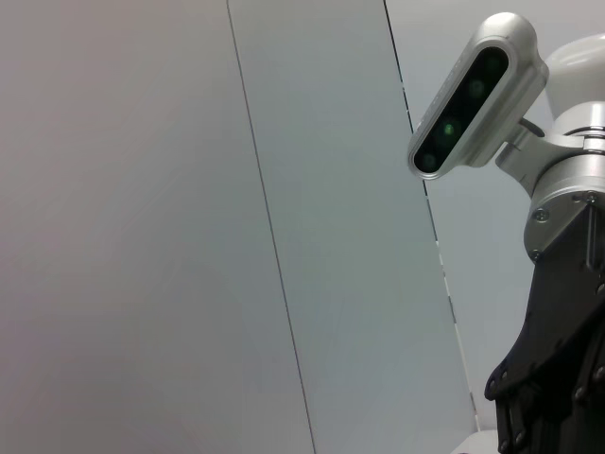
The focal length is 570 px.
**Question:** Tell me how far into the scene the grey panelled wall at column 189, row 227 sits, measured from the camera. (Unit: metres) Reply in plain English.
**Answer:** Roughly 0.572 meters from the viewpoint.

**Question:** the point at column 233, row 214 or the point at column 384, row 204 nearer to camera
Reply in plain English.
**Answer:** The point at column 233, row 214 is closer to the camera.

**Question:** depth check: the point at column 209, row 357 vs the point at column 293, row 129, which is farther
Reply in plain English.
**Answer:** It would be the point at column 293, row 129.

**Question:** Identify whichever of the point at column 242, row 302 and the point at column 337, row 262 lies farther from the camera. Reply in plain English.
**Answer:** I think the point at column 337, row 262.

